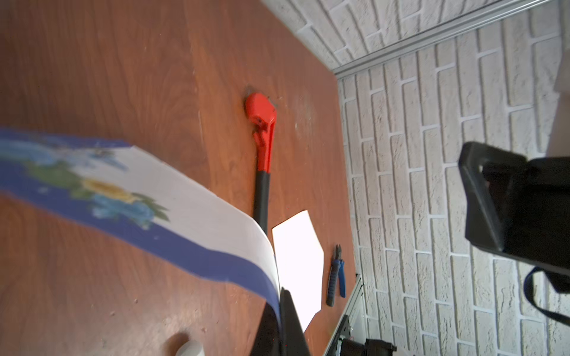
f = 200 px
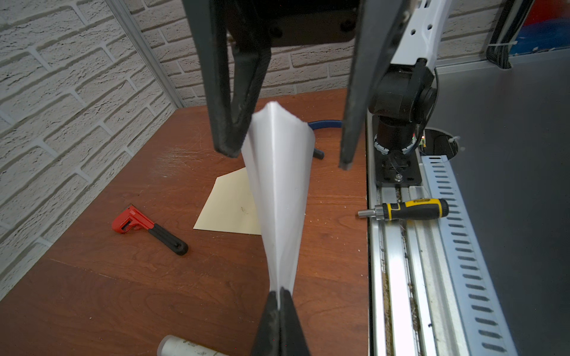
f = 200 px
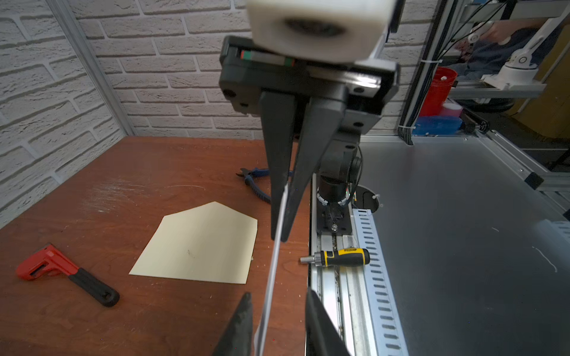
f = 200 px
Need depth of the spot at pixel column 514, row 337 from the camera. approx. 27.7 centimetres
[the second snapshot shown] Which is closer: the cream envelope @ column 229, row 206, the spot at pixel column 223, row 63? the spot at pixel column 223, row 63
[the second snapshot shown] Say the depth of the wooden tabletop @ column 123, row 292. approx. 35.8 centimetres
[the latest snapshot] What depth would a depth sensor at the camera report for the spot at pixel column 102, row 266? approx. 38.3 centimetres
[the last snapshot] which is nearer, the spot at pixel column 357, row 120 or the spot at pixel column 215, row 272 the spot at pixel column 357, row 120
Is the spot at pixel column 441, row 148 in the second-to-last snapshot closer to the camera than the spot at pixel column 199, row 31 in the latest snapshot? yes
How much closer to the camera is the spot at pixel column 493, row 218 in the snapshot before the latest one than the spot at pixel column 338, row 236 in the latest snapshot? 12.0 centimetres
